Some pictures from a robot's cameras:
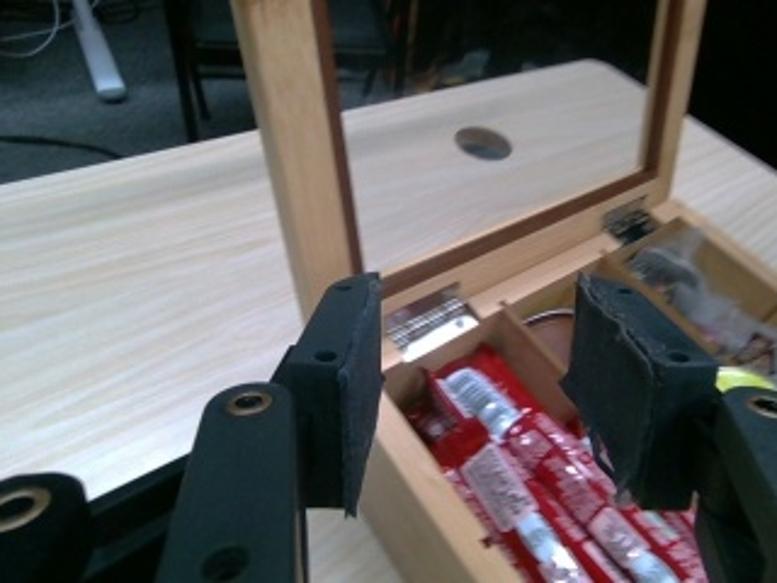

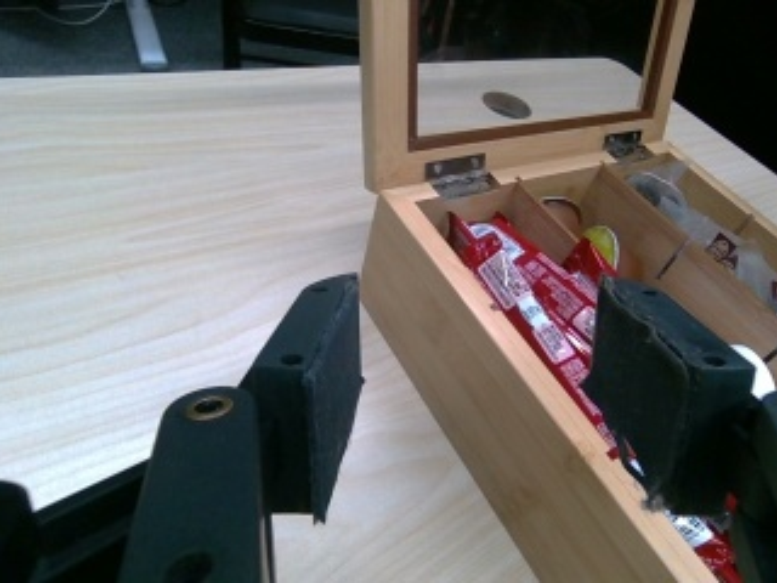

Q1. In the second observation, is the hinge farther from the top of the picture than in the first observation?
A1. No

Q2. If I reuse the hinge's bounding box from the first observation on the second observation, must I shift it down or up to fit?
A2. Up

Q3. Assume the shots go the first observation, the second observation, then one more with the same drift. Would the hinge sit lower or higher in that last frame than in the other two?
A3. Higher

